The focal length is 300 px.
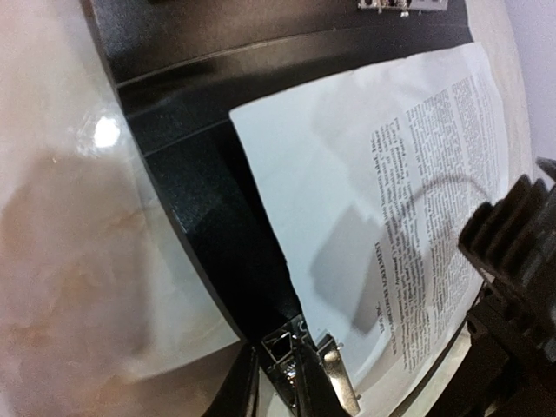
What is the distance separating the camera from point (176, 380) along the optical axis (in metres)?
0.07

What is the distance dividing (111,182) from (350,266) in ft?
0.30

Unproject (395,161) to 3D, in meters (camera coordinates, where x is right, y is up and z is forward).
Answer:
(0.054, 0.020, 0.126)

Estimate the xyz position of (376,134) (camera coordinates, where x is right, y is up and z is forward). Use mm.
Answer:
(42, 30, 117)

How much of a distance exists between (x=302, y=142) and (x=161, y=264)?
59mm

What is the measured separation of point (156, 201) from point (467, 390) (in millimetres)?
133

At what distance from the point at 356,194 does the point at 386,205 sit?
0.02m

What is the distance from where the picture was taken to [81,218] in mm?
60

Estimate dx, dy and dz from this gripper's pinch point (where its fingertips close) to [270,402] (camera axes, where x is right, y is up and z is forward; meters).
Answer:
(-0.002, -0.023, 0.004)

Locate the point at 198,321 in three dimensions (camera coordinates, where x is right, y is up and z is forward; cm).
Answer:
(-2.2, -3.4, 7.9)

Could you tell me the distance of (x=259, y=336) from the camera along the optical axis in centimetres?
9.3

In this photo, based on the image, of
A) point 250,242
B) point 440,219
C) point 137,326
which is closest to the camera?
point 137,326

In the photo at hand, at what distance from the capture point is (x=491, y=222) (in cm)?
5.8

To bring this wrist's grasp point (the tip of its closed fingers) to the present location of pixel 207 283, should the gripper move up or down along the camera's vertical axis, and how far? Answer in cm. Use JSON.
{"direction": "up", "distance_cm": 3.0}

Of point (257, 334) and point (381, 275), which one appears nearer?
point (257, 334)

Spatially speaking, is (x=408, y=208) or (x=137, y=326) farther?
(x=408, y=208)

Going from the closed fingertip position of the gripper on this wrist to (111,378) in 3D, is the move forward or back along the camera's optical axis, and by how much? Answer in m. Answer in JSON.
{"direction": "back", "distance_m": 0.028}

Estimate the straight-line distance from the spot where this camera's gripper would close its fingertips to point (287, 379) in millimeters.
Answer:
12

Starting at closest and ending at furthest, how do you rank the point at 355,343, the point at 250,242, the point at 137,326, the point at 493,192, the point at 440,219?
1. the point at 137,326
2. the point at 250,242
3. the point at 355,343
4. the point at 440,219
5. the point at 493,192

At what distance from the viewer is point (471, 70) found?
18.4 cm

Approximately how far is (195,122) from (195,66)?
17 millimetres

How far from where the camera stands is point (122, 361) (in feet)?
0.22

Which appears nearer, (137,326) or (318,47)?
(137,326)

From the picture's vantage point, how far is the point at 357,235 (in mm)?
117

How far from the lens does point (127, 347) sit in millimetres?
67

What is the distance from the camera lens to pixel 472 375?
89mm

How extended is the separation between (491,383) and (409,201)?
9.3 centimetres
